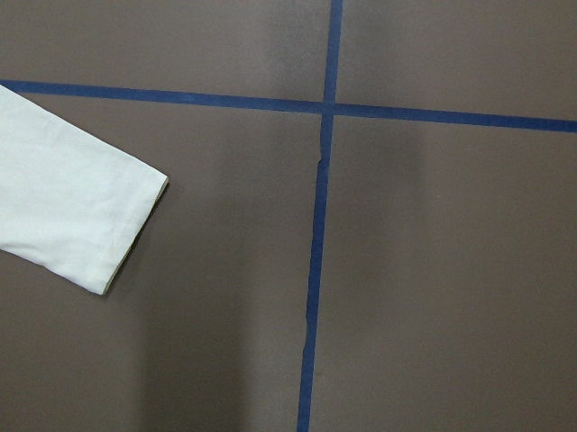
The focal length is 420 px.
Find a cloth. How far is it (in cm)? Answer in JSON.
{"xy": [77, 197], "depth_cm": 35.9}
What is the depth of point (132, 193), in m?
0.356
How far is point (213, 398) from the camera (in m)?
0.354
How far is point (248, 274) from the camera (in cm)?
35.7
